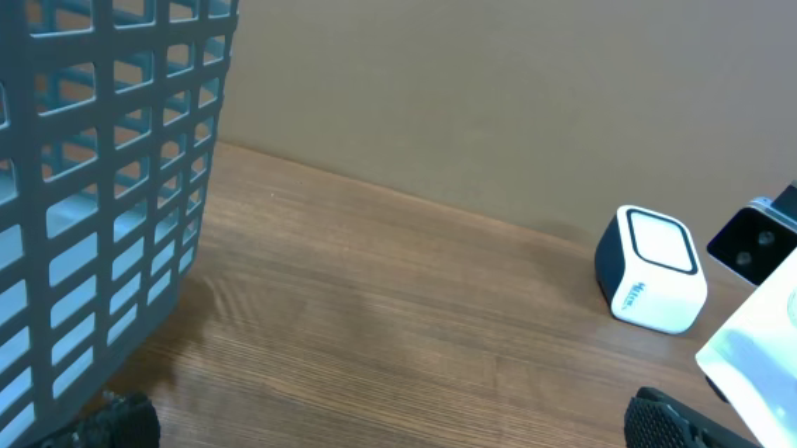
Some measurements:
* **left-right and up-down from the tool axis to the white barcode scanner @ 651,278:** Right by 25.6 cm, down by 15.1 cm
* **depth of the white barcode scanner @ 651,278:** 45.5 cm
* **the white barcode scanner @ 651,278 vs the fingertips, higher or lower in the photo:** Higher
